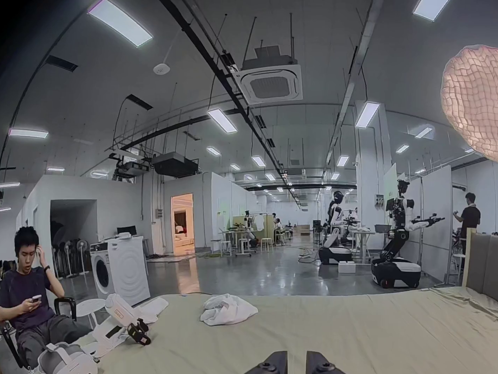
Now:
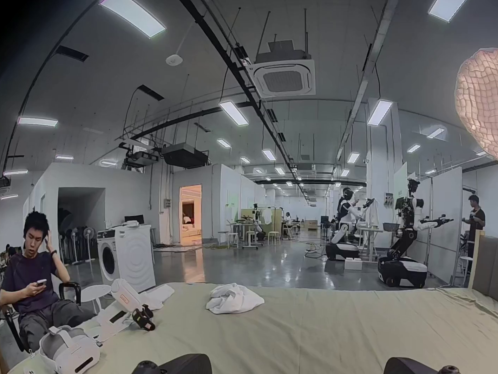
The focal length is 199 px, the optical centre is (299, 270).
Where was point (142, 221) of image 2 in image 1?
[135, 233]
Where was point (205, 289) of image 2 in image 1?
[199, 301]
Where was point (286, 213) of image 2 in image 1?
[277, 218]
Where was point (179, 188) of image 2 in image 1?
[170, 197]
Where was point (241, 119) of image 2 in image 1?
[230, 126]
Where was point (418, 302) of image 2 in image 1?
[412, 304]
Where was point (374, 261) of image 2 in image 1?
[368, 263]
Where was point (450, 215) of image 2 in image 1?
[441, 213]
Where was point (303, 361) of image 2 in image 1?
[297, 370]
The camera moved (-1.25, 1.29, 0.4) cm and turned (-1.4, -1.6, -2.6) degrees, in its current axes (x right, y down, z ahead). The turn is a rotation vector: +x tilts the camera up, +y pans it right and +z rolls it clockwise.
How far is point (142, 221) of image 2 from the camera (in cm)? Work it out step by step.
Same point in image 1: (135, 233)
Lens distortion: too large to triangulate
Depth by eye ≈ 532.3 cm
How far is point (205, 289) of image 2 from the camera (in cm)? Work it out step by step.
Same point in image 1: (199, 301)
Lens distortion: too large to triangulate
Depth by eye ≈ 97.3 cm
